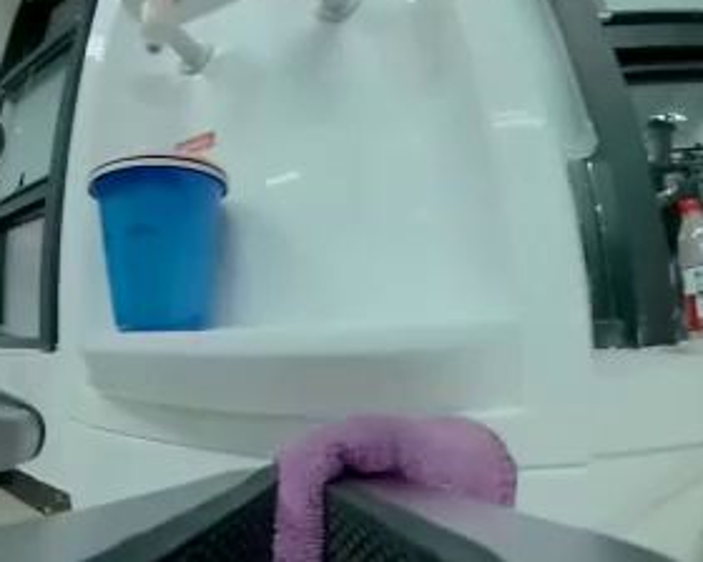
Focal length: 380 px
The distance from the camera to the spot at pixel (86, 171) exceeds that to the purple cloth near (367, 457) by 12 centimetres.
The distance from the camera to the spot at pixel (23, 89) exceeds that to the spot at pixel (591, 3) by 81 centimetres.
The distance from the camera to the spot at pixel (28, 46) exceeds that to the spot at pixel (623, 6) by 94 centimetres.
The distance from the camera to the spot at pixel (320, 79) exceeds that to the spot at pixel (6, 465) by 10 centimetres.
